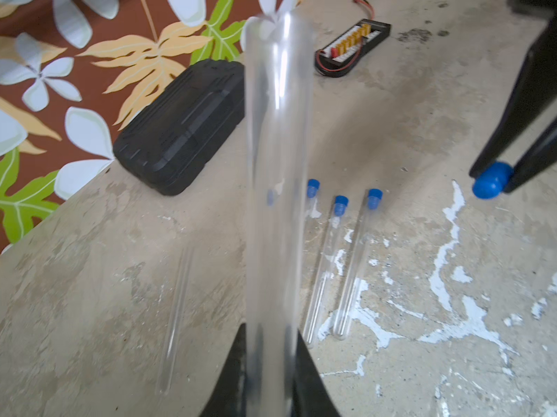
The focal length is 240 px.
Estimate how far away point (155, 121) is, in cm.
37.4
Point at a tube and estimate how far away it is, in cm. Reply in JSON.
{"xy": [358, 259], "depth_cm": 25.8}
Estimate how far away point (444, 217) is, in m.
0.259
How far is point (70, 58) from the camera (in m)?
0.375
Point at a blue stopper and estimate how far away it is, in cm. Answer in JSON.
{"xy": [490, 183], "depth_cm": 14.3}
